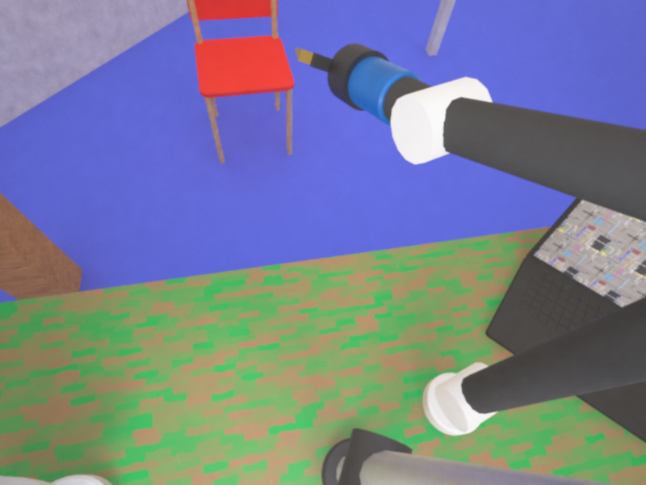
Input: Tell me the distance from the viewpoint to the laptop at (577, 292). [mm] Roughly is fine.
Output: 767 millimetres
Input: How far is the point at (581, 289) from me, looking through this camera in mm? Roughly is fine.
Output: 772 millimetres
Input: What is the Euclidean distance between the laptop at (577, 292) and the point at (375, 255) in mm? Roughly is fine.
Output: 420 millimetres
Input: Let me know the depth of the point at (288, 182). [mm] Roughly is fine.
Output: 2046 millimetres
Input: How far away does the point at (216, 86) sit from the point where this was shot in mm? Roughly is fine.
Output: 1717 millimetres
